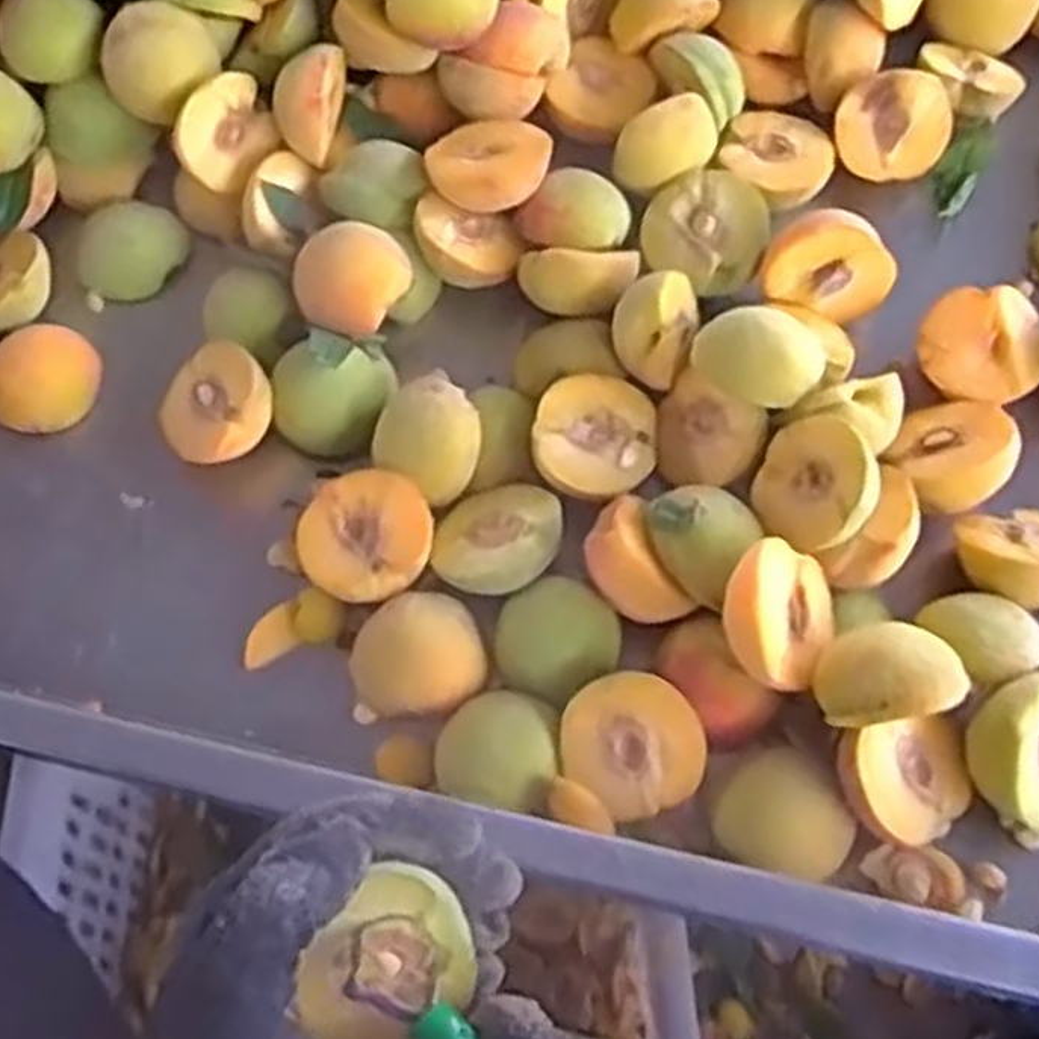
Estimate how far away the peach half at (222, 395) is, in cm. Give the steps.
Edges: (215, 340), (215, 465)
Real size ≈ 6.3 cm
Size in the image = 465 - 340 = 125 px
Focal length ≈ 1210 px
Depth = focal length × real size / size in the image = 1210 × 6.3 / 125 = 61.0 cm
